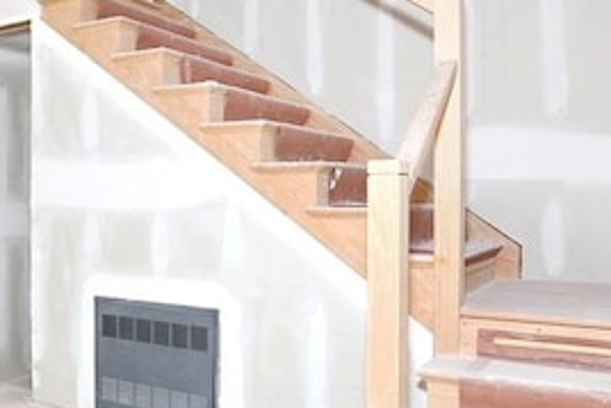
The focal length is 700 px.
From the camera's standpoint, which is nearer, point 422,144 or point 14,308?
point 422,144

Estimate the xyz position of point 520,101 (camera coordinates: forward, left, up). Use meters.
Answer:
(3.51, -0.94, 0.47)

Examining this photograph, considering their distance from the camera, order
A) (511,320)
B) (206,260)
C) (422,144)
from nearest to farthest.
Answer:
(422,144), (511,320), (206,260)

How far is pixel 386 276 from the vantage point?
190cm

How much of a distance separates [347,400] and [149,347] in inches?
35.7

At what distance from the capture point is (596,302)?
277cm

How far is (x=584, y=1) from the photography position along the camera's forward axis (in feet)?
11.2

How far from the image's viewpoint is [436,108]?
2.13 m

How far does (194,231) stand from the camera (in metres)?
3.01

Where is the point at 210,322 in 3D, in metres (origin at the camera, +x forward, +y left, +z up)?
(2.98, 0.41, -0.51)

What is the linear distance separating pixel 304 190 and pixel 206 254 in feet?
1.82

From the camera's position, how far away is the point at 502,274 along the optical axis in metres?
3.46

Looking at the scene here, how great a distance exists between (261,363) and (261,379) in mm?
64

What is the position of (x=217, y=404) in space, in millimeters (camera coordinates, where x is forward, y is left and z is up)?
(2949, 380, -847)

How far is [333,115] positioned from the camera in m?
3.84

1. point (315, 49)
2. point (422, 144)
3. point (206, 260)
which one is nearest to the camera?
point (422, 144)

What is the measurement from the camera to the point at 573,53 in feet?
11.3

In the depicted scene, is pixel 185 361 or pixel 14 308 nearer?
pixel 185 361

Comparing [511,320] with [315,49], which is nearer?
[511,320]

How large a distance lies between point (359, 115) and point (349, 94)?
120 mm

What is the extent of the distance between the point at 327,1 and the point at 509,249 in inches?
61.2

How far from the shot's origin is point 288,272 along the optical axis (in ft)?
9.32

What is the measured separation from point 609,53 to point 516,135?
49 centimetres
